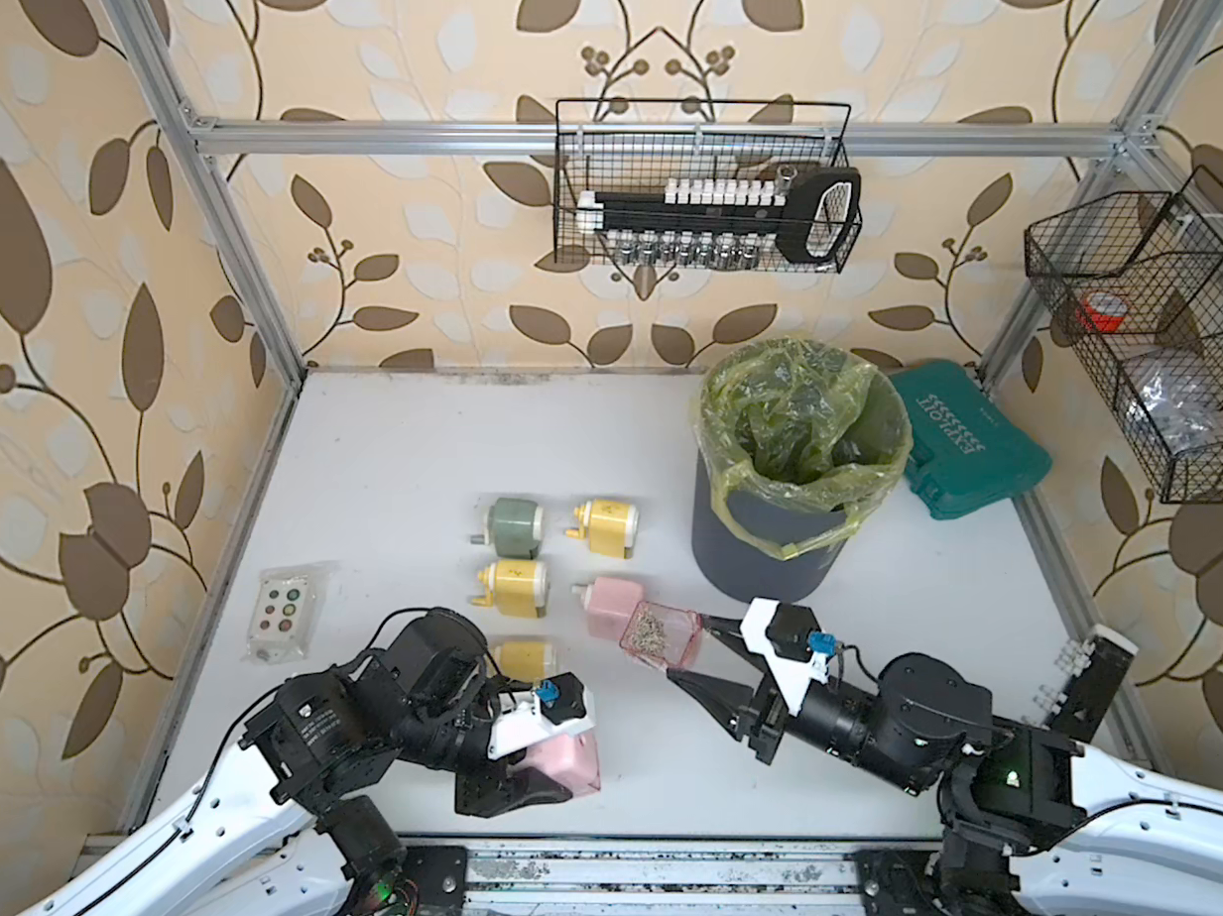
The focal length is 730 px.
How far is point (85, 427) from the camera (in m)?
0.782
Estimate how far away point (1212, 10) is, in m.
0.798
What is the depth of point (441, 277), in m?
1.115
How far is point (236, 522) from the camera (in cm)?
110.4
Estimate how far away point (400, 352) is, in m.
1.236
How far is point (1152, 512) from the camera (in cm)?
92.1
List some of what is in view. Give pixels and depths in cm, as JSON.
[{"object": "white button remote box", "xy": [283, 603], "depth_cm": 92.9}, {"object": "socket set holder black", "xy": [693, 224], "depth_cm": 85.7}, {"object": "green plastic tool case", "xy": [969, 453], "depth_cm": 105.4}, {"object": "green plastic bin liner", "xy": [823, 424], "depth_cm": 82.4}, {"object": "green pencil sharpener", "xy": [515, 525], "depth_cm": 96.3}, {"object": "grey trash bin", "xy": [737, 571], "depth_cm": 98.7}]
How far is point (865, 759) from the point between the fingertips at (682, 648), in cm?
16.4
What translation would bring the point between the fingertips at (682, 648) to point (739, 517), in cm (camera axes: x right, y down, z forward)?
8.1, -9.7, 16.4
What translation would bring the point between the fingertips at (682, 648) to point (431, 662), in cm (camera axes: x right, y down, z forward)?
-19.6, -1.6, -9.2
